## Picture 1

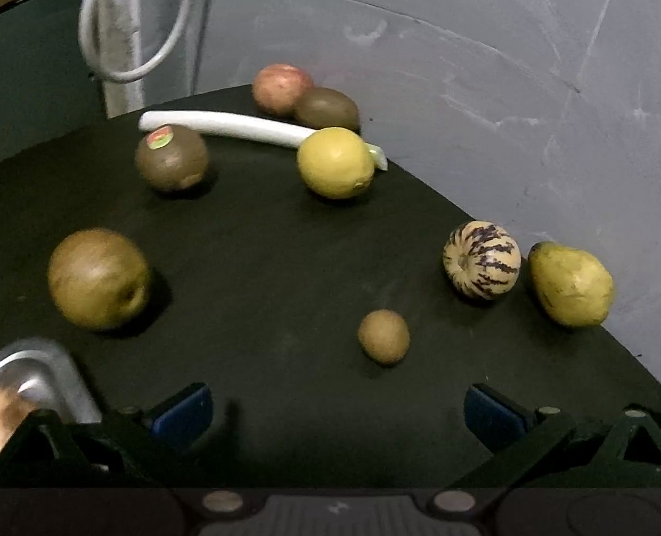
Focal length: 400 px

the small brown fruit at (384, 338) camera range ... 203 mm
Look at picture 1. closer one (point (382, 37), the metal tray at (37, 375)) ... the metal tray at (37, 375)
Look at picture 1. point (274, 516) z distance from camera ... 54 mm
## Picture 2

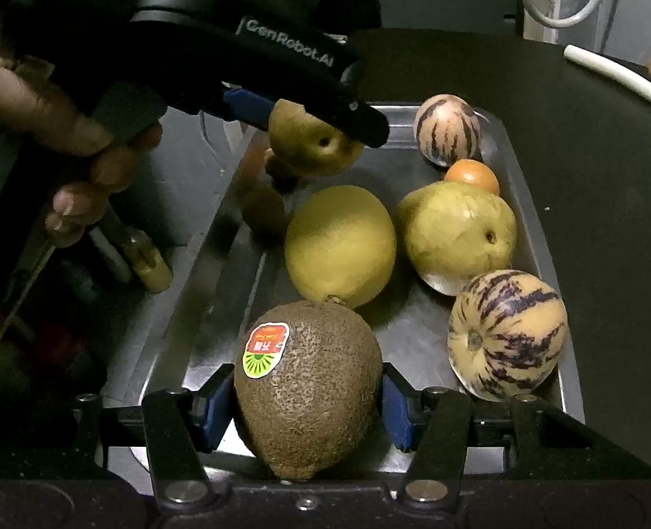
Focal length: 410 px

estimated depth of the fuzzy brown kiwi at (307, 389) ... 115 mm
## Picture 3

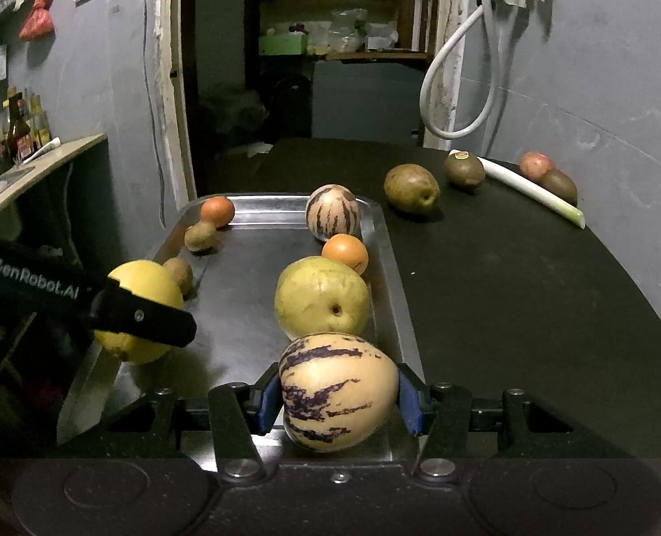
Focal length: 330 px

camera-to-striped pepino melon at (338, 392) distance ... 109 mm
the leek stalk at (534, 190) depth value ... 417 mm
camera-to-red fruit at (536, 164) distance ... 456 mm
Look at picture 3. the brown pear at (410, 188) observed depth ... 325 mm
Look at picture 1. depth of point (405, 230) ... 305 mm
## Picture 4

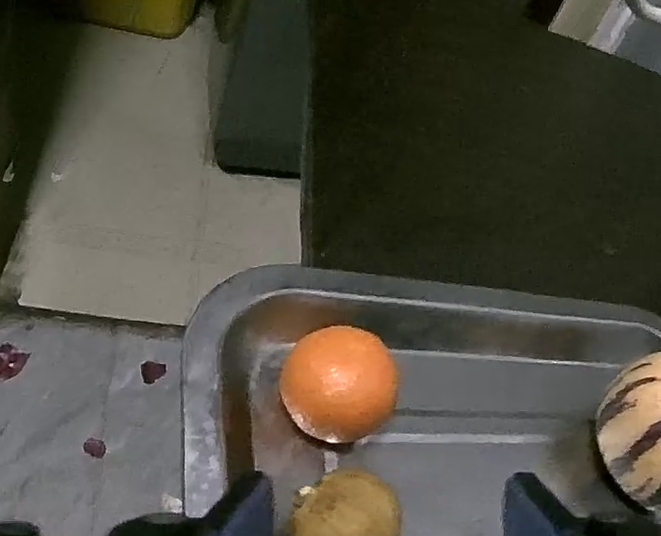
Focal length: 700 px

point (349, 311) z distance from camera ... 231 mm
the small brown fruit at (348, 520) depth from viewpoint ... 167 mm
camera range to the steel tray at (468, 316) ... 242 mm
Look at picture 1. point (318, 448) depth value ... 179 mm
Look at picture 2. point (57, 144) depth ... 121 mm
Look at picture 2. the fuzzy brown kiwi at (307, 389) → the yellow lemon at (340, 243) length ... 82 mm
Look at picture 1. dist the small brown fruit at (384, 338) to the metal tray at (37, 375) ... 193 mm
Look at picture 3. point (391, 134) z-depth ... 1188 mm
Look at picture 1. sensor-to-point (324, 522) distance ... 53 mm
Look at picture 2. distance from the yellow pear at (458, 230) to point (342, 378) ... 92 mm
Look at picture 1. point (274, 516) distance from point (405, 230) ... 269 mm
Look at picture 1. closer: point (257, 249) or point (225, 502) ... point (225, 502)
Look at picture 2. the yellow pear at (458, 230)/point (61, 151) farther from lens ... the yellow pear at (458, 230)
